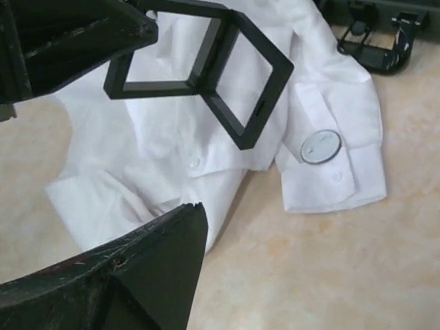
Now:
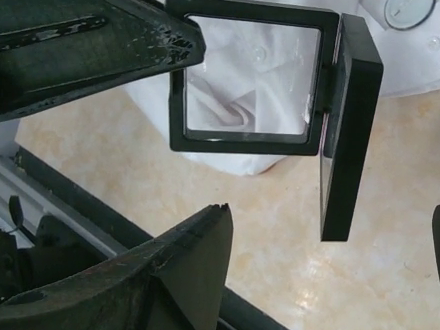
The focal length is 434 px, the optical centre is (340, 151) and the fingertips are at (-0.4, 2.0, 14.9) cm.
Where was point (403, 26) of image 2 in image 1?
[314, 161]
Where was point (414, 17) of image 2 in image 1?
[323, 155]
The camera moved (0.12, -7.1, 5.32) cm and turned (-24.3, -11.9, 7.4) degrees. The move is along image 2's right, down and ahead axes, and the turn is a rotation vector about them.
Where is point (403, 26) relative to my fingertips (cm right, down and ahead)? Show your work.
Same point in image 1: (314, 161)
Lens distortion: small
Corrected for the turn = (314, 161) rotated by (24.3, 11.9, -7.4) degrees = (396, -37)
Disparity in y = -37 - 26 = -63 px
Pixels from centre = -37 - 151 = -188 px
Depth = (focal length * move down - pixels from centre * move ahead) / disparity = (434 * (-7.1) - (-188) * 5.32) / (-63) = (-3081.4 - (-1000.16)) / (-63) = -2081.24 / (-63) = 33.0 cm
Right of the camera = (x - centre x) * depth / focal length = (403 - 340) * 33.0 / 434 = 4.8 cm
Down from the camera = (y - centre y) * depth / focal length = (26 - 151) * 33.0 / 434 = -9.5 cm
Offset = (right, down, depth) - fingertips = (4.8, -9.5, 33.0) - (-0.4, 2.0, 14.9) = (5.2, -11.5, 18.1) cm
Between the fingers? no
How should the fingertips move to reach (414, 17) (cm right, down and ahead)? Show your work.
Same point in image 1: (323, 155)
Lens distortion: small
Corrected for the turn = (323, 155) rotated by (24.3, 11.9, -7.4) degrees = (405, -46)
Disparity in y = -46 - 17 = -63 px
Pixels from centre = -46 - 151 = -197 px
Depth = (focal length * move down - pixels from centre * move ahead) / disparity = (434 * (-7.1) - (-197) * 5.32) / (-63) = (-3081.4 - (-1048.04)) / (-63) = -2033.36 / (-63) = 32.3 cm
Right of the camera = (x - centre x) * depth / focal length = (414 - 340) * 32.3 / 434 = 5.5 cm
Down from the camera = (y - centre y) * depth / focal length = (17 - 151) * 32.3 / 434 = -10.0 cm
Offset = (right, down, depth) - fingertips = (5.5, -10.0, 32.3) - (-0.4, 2.0, 14.9) = (5.9, -12.0, 17.4) cm
Between the fingers? no
